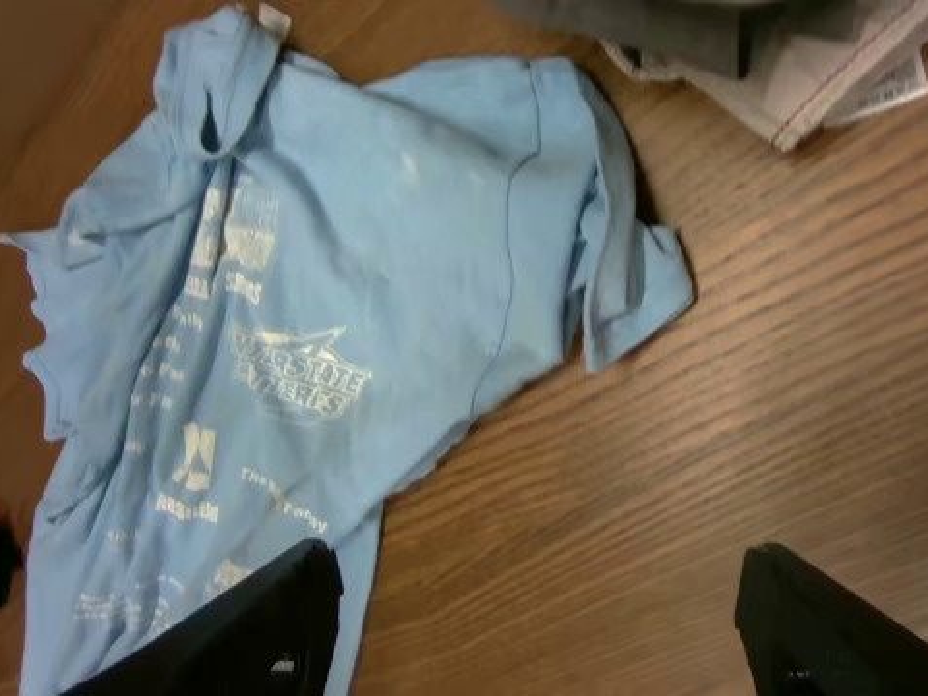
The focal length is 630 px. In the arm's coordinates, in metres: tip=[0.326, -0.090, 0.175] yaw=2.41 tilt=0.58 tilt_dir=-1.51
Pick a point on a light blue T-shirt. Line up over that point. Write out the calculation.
Light blue T-shirt: at (331, 260)
Where the gripper would land: (726, 417)
Offset right in the image ~ -0.218 m
Offset up in the image ~ 0.074 m
Image right, in the arm's axes = (cos(yaw), sin(yaw)) = (cos(2.41), sin(2.41)) = (-0.744, 0.668)
Image up, in the arm's axes = (-sin(yaw), cos(yaw)) = (-0.668, -0.744)
Move = offset right * image right + offset up * image up = -0.218 * (-0.744, 0.668) + 0.074 * (-0.668, -0.744) = (0.113, -0.201) m
Goal = tip + move = (0.326, -0.090) + (0.113, -0.201) = (0.439, -0.291) m
Length of the move = sqrt(0.113**2 + (-0.201)**2) = 0.231 m
Already lined up (within 0.02 m)? 0.231 >= 0.02, so no
